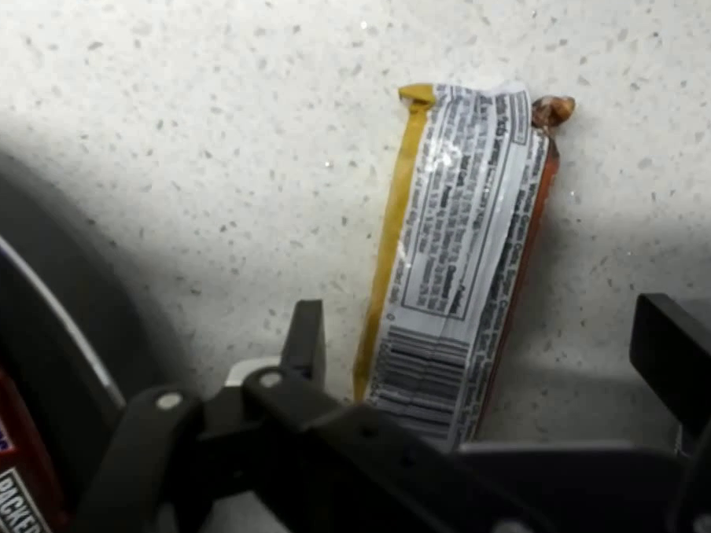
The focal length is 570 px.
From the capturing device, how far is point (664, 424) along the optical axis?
0.192 m

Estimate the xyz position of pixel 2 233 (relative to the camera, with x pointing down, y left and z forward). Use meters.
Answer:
(-0.007, 0.076, 0.127)

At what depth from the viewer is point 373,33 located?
16.7 centimetres

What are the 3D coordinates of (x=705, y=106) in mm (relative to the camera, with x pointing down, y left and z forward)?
(-47, -103, 166)

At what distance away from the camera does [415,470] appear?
0.266 ft

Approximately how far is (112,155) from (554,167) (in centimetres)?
13.2

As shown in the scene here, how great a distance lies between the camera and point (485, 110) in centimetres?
15.5

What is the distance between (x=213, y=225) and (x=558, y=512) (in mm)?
136

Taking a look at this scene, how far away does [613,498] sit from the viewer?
0.267 feet

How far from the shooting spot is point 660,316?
0.472ft

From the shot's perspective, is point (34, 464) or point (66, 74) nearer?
point (66, 74)

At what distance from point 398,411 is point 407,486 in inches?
3.56

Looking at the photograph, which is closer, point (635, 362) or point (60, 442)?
point (635, 362)

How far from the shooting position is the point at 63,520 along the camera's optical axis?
199 mm

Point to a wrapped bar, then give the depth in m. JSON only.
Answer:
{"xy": [455, 245], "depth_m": 0.154}

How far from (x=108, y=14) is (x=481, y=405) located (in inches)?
6.24

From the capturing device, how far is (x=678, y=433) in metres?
0.191
